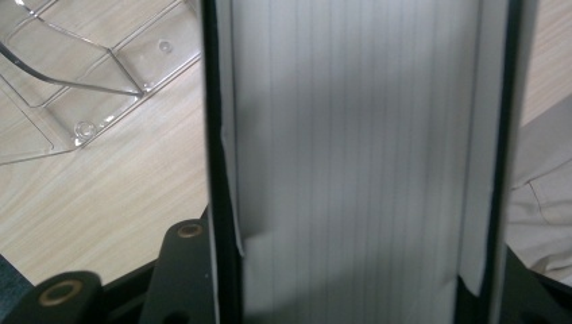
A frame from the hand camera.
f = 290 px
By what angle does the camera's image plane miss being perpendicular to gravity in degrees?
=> 11
